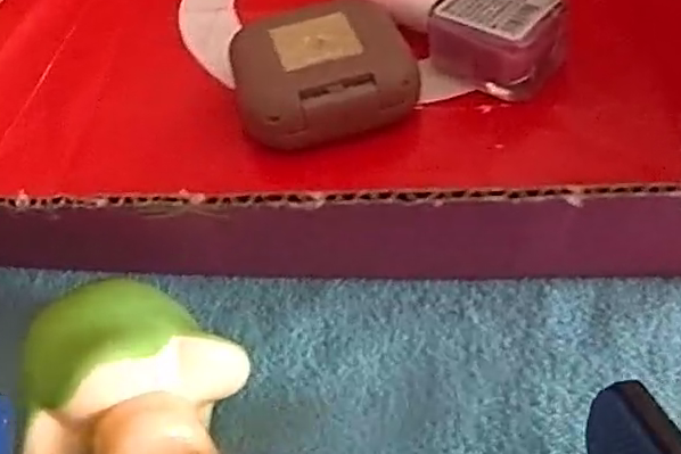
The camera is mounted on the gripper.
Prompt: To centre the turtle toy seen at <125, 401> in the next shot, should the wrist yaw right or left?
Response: left

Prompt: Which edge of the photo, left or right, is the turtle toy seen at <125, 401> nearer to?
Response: left

